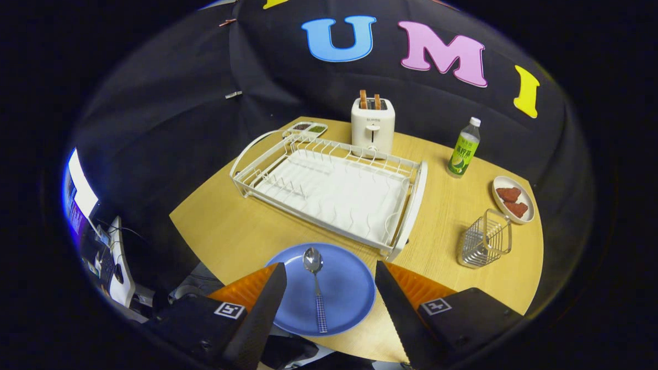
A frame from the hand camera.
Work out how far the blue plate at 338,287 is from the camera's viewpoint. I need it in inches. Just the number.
10.2
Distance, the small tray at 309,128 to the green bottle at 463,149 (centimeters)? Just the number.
56.0
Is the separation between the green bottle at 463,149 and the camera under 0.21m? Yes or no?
no
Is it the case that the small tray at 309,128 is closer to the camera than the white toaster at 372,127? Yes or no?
no
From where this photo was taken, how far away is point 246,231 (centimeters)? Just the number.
37.1
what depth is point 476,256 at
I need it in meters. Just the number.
0.225
